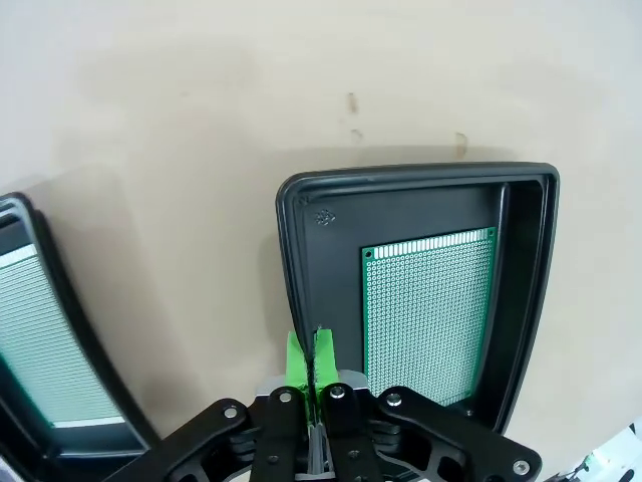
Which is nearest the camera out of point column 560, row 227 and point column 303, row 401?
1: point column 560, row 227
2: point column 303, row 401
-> 2
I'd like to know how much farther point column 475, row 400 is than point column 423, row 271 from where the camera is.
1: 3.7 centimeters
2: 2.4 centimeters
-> 1
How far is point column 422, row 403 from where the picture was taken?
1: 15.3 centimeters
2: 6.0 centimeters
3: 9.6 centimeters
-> 3
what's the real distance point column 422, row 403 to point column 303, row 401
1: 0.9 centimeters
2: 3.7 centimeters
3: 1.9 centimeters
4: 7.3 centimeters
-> 2
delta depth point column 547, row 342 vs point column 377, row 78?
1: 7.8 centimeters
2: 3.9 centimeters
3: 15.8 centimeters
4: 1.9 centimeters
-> 1
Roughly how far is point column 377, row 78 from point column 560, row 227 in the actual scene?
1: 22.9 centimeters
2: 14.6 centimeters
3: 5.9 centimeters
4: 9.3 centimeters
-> 2
